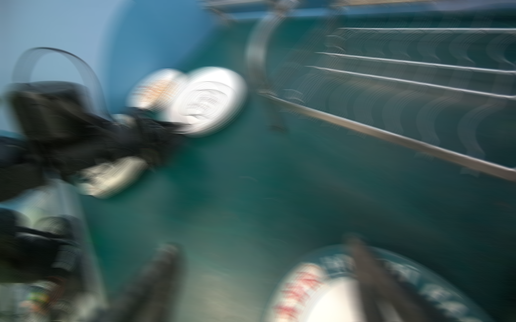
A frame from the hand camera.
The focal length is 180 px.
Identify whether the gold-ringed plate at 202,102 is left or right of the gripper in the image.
Left

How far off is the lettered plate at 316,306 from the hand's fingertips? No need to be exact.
15 centimetres

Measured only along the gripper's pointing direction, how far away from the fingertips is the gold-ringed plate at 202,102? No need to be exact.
40 centimetres

